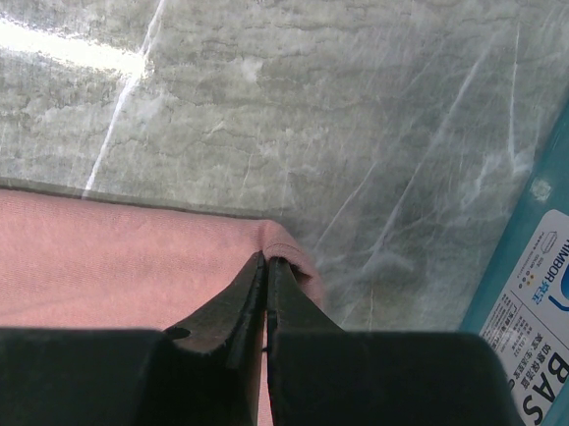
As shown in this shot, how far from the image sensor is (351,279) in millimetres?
173

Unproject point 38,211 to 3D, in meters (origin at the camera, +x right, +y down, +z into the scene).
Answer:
(-0.093, -0.001, 0.145)

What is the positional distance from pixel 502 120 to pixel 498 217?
43mm

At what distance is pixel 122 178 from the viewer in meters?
0.147

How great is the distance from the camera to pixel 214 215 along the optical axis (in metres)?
0.156

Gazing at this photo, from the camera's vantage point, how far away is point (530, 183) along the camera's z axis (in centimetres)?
16.1

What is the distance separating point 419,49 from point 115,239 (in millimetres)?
137

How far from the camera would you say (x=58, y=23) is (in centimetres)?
12.8

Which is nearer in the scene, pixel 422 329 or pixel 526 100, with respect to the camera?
pixel 526 100

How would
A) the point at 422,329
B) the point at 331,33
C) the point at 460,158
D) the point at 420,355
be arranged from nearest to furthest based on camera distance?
1. the point at 420,355
2. the point at 331,33
3. the point at 460,158
4. the point at 422,329

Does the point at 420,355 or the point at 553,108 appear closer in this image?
the point at 420,355

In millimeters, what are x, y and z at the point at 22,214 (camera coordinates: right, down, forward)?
(-100, 1, 145)

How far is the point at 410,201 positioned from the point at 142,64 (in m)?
0.117

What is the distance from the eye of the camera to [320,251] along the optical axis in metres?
0.167

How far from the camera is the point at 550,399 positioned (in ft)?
0.386

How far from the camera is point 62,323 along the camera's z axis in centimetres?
16.4

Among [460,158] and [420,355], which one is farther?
[460,158]

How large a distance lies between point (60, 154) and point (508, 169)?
18.0cm

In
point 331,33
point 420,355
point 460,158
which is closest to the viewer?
point 420,355

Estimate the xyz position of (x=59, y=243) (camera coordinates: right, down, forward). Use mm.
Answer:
(-88, 12, 150)

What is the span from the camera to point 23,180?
0.470 feet

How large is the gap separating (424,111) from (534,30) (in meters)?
0.050

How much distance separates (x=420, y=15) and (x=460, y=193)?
0.073m
